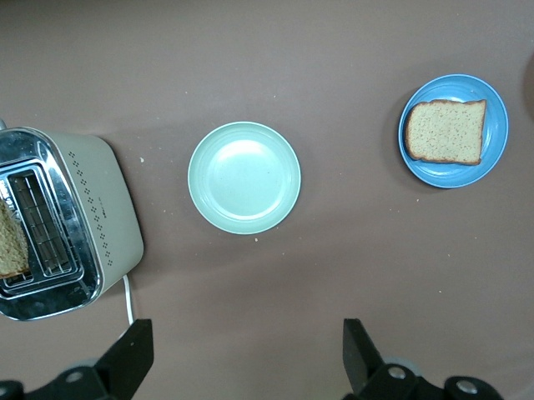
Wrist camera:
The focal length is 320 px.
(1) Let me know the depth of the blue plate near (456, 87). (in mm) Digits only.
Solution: 567
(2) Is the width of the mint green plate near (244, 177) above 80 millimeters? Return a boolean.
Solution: true
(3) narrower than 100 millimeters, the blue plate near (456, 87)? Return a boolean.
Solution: false
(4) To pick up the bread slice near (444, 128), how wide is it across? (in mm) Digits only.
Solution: 133
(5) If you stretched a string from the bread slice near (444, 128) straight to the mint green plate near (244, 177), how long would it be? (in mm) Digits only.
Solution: 361
